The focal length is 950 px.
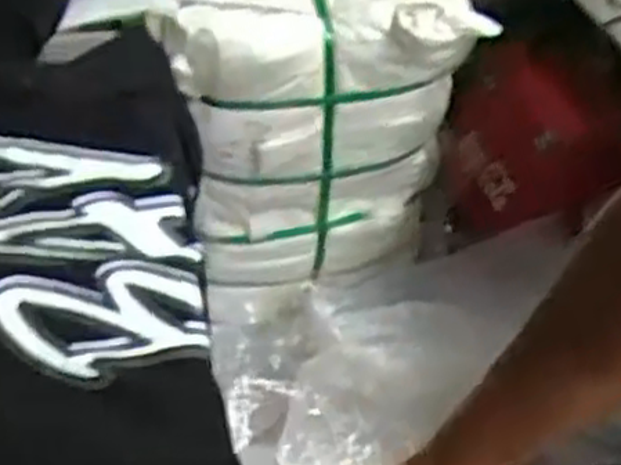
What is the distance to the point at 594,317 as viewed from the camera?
497 millimetres

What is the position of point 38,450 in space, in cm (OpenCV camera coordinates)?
(-19.5, 15.6, 69.4)

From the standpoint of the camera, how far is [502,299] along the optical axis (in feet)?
5.659

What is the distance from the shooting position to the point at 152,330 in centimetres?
80.4

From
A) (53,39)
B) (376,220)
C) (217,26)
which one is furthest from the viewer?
(376,220)

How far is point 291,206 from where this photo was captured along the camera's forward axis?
171.9cm

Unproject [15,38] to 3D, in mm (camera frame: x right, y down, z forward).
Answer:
(-348, -230, 1128)

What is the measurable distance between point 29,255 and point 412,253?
1178mm

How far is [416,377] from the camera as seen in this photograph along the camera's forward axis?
1664mm

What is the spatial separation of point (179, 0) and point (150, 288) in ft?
2.233

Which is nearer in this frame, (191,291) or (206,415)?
(206,415)

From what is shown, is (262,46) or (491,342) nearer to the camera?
(262,46)

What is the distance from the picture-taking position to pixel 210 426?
733 millimetres

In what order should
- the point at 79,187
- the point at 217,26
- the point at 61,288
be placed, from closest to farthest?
the point at 61,288
the point at 79,187
the point at 217,26

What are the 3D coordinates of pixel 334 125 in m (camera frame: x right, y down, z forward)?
(0.040, -0.181, 1.603)

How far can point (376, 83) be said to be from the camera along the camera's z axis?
5.219 feet

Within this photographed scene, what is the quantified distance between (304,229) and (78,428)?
1.074m

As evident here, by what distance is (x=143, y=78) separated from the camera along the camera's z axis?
1.331 m

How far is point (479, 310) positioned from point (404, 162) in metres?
0.303

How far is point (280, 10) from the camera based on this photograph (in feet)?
4.985

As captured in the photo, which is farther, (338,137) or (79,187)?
(338,137)

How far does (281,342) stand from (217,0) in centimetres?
67.5

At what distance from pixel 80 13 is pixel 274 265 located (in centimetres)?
68.8
